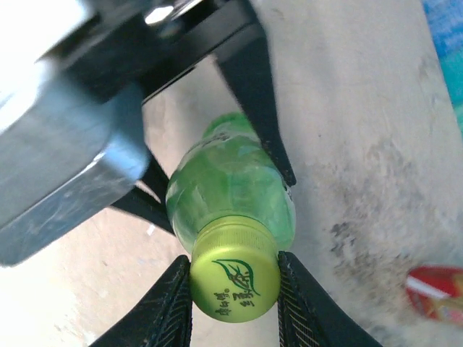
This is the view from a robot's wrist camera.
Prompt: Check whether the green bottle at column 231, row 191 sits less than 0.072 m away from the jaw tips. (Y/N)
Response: Y

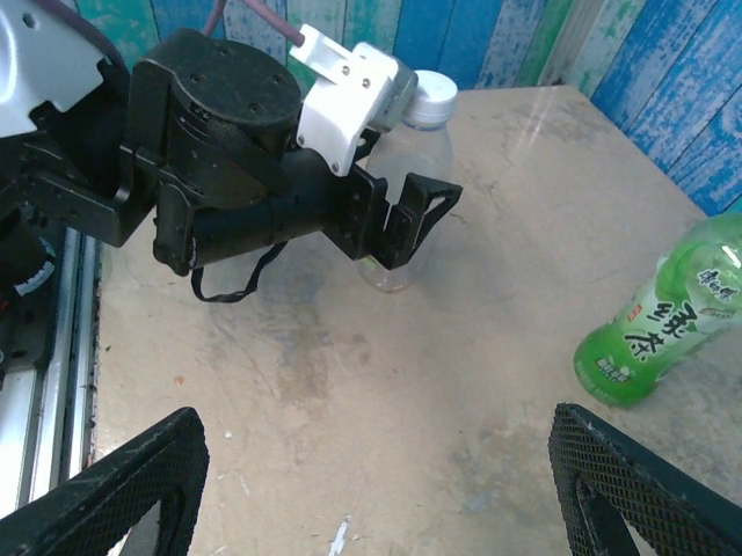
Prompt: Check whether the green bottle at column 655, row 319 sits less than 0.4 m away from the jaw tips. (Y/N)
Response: Y

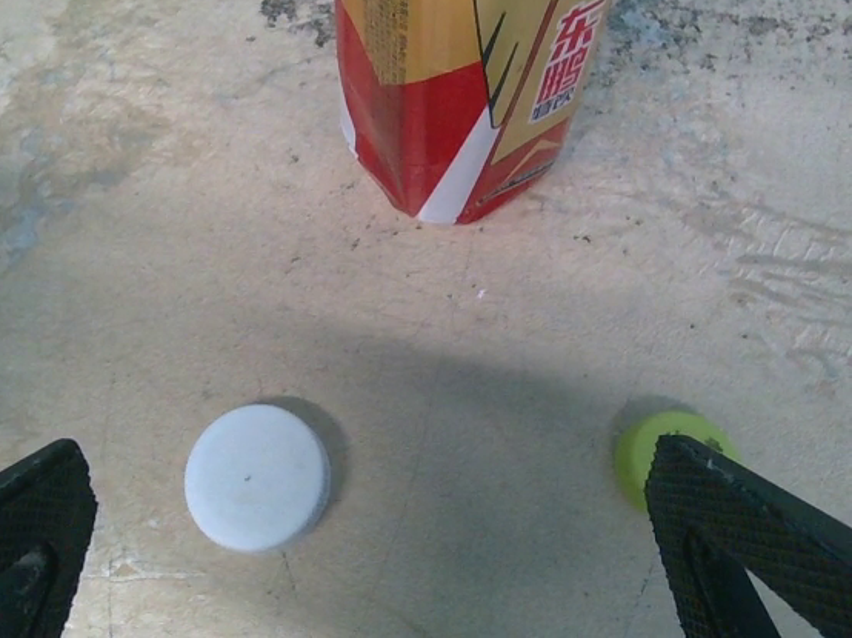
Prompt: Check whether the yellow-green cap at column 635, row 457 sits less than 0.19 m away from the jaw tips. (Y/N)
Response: Y

